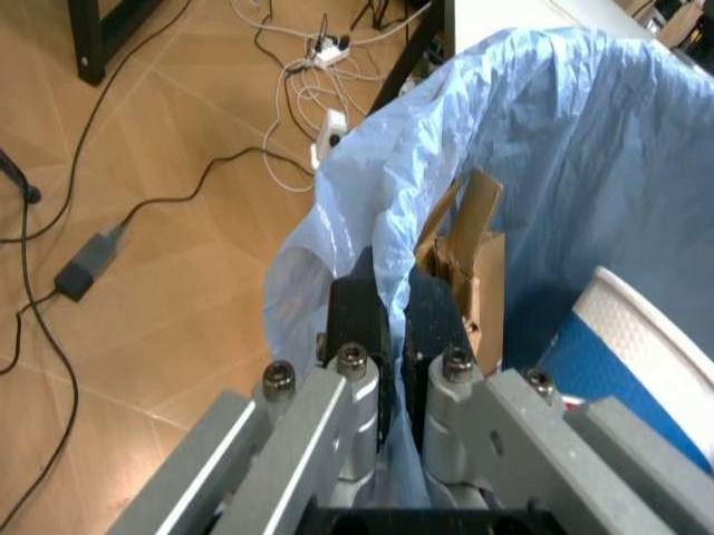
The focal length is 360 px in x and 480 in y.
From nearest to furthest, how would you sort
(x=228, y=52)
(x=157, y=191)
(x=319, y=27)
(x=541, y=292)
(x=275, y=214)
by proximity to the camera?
(x=541, y=292), (x=157, y=191), (x=275, y=214), (x=228, y=52), (x=319, y=27)

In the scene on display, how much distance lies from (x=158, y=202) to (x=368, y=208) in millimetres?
1026

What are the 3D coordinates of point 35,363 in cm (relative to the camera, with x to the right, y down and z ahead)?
(-65.6, 14.3, 72.7)

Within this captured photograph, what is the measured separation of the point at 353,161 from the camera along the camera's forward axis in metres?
0.141

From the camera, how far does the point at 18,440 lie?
67.0cm

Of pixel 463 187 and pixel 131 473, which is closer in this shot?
pixel 463 187

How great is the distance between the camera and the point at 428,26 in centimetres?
93.8

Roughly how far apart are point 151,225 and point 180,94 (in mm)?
414

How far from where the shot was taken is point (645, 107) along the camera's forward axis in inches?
6.08

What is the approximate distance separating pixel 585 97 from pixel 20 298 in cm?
102.2

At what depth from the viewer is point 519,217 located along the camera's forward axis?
0.204 meters

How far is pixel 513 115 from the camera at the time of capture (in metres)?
0.154

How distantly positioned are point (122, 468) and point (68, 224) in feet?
1.534

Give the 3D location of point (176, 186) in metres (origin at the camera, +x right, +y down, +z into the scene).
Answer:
(-0.516, -0.182, 1.035)

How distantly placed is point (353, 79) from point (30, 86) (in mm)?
1157

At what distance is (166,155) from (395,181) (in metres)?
1.134

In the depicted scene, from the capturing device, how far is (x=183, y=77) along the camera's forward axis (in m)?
1.214

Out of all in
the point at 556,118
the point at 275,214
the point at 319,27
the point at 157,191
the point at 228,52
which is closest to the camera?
the point at 556,118

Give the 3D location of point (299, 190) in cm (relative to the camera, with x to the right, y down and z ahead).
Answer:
(-19.2, -20.8, 124.1)

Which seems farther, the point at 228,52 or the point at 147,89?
the point at 228,52

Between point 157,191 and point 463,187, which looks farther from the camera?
point 157,191

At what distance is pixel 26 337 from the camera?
2.419 ft

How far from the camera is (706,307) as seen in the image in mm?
185
